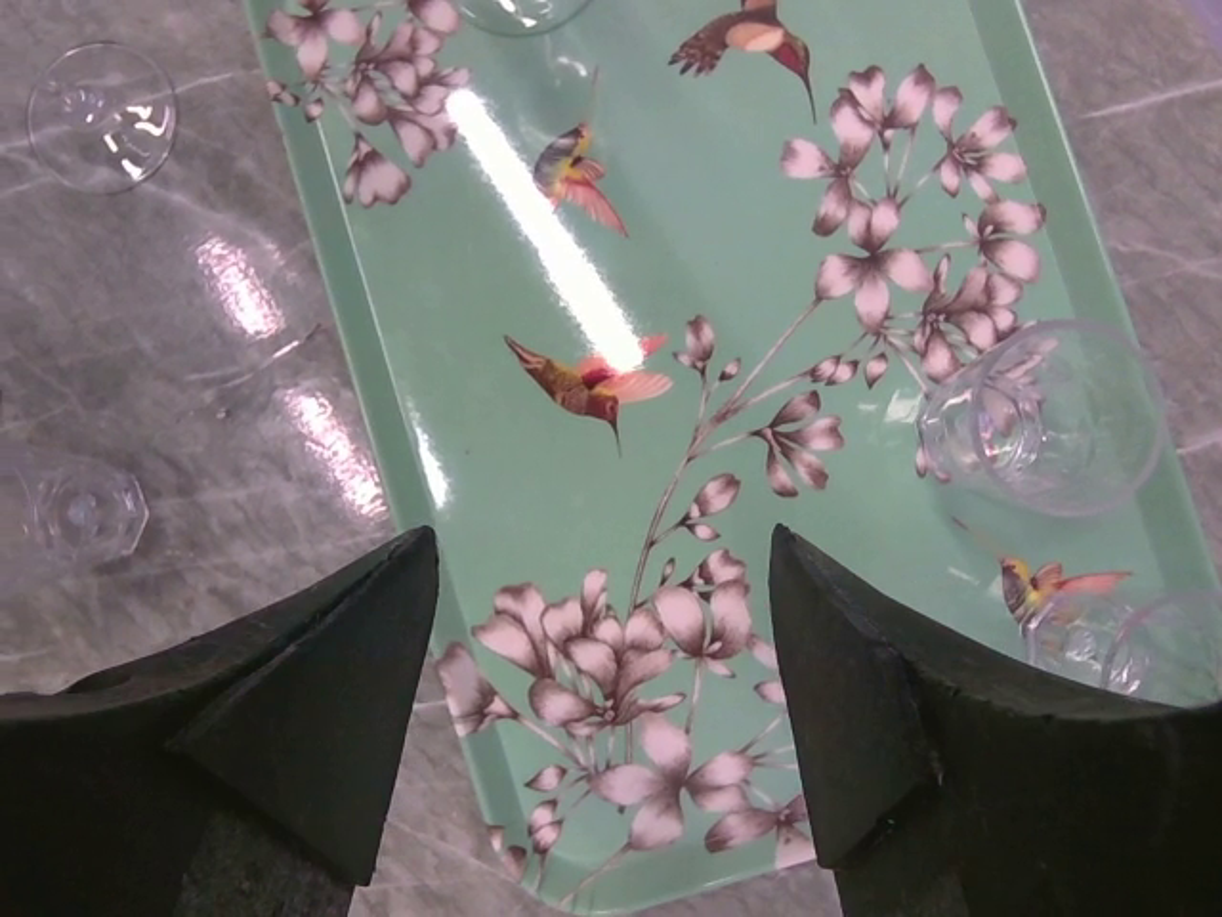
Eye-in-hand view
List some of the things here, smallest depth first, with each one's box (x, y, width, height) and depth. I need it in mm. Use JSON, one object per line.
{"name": "clear glass", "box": [1023, 592, 199, 115], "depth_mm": 305}
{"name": "clear glass", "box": [918, 321, 251, 197], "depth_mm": 311}
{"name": "green floral tray", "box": [248, 0, 966, 913], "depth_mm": 319}
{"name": "clear glass", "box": [0, 443, 149, 153], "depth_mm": 331}
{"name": "clear glass", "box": [27, 42, 149, 151], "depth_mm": 336}

